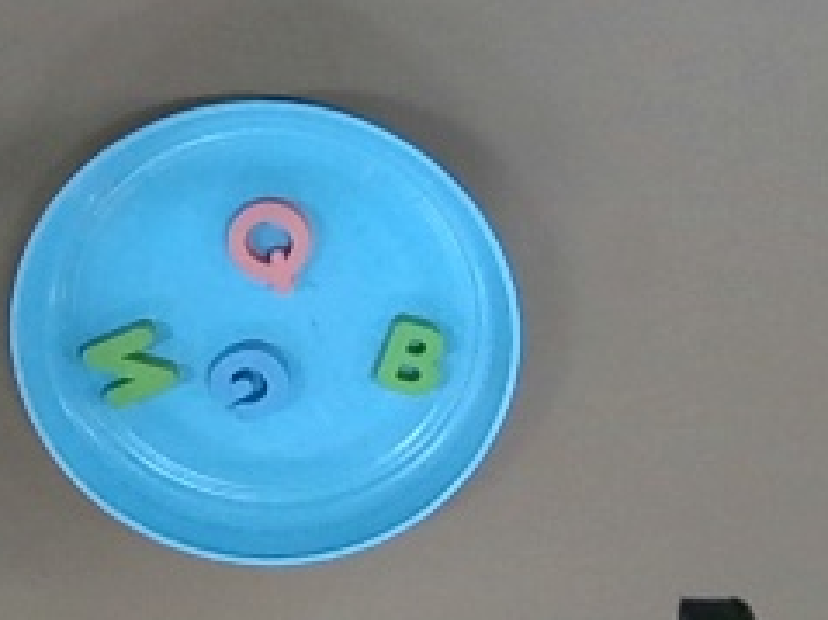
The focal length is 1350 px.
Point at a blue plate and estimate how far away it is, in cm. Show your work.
Location: (261, 306)
Opposite edges: (12, 332), (517, 332)
Apparent span = 517 - 12 = 505 px
Physical span ~ 19.7 cm
Distance from the camera = focal length * physical span / apparent span = 1350 * 19.7 / 505 = 52.7 cm
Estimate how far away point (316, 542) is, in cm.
55.2
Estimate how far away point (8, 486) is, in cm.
56.6
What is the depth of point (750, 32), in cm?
50.9
